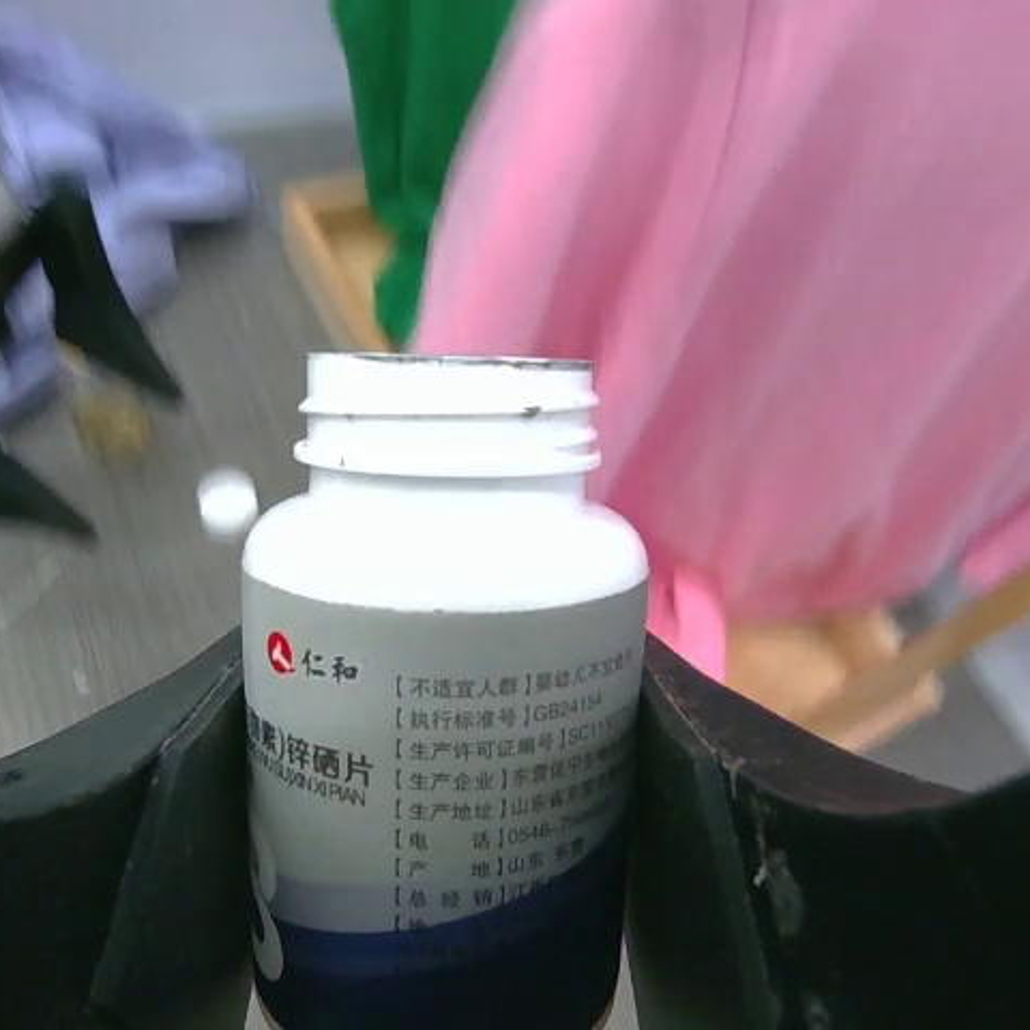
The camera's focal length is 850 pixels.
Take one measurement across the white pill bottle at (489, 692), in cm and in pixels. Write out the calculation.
Actual size ≈ 4.6 cm
Edge pixels: (247, 692), (638, 692)
Size in the image = 638 - 247 = 391 px
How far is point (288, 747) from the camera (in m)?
0.093
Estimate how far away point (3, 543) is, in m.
0.544
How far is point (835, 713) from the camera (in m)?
0.457
